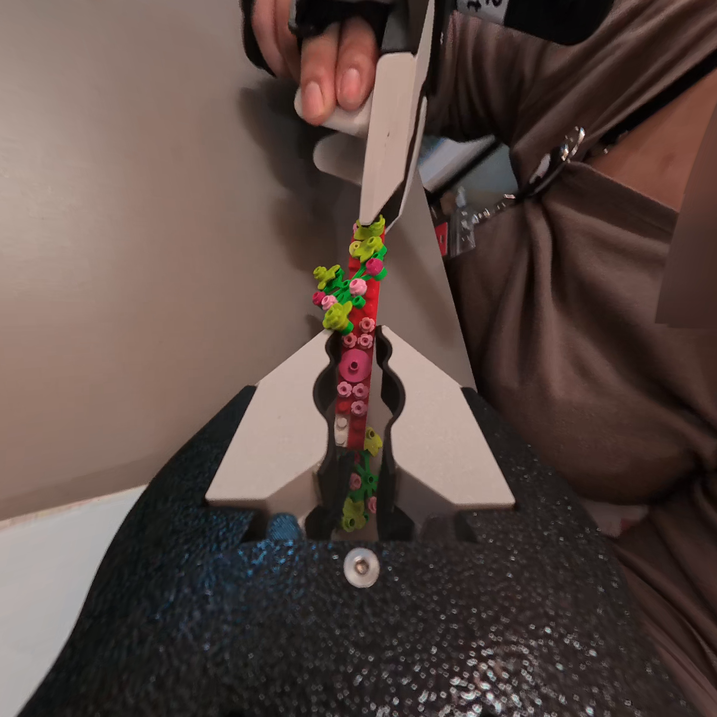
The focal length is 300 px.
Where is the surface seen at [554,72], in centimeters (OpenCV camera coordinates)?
(17.1, -24.9, 26.2)

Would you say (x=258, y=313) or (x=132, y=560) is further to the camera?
(x=258, y=313)

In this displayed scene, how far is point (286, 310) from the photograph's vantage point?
160mm

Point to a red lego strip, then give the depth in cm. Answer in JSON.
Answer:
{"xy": [369, 296], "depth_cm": 13.6}

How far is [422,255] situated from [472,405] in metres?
0.23

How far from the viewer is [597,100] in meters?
0.25

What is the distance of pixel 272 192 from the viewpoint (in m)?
0.18

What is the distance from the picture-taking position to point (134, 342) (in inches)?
4.37

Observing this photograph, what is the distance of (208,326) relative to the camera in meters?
0.13

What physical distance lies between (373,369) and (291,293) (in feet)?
0.22

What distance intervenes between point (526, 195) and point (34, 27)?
1.065ft

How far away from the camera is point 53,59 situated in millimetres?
123

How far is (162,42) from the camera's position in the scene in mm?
163

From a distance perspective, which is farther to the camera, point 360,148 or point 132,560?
point 360,148

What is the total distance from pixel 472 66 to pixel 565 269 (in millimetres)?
238

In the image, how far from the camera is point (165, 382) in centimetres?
11.4

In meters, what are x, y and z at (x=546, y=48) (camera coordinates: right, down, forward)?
(0.164, -0.271, 0.263)
